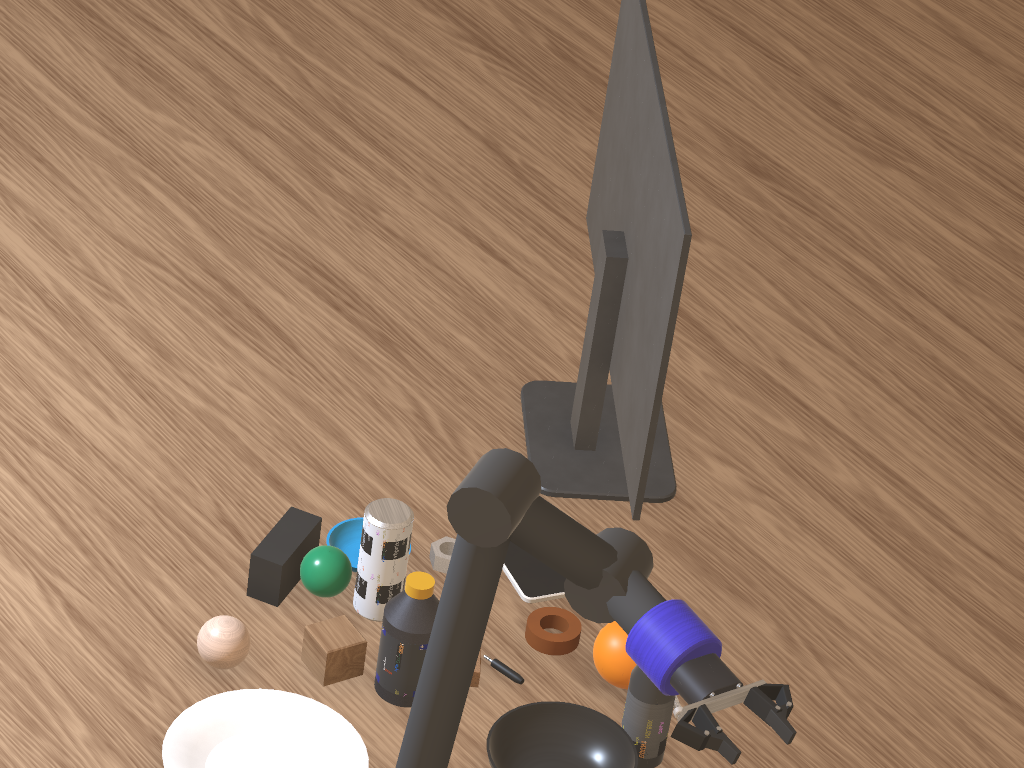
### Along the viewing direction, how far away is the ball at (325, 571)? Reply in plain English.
Somewhere near 12.4 feet.

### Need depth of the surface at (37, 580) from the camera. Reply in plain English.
The surface at (37, 580) sits about 12.4 feet away.

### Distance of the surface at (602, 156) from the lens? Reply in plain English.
Around 13.7 feet.

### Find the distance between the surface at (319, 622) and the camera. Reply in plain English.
Roughly 12.1 feet.

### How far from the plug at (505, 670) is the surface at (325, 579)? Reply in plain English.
I'd say 0.7 feet.

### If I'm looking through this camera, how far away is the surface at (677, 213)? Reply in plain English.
Depth: 11.9 feet.

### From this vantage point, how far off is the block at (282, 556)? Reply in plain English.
Roughly 12.3 feet.

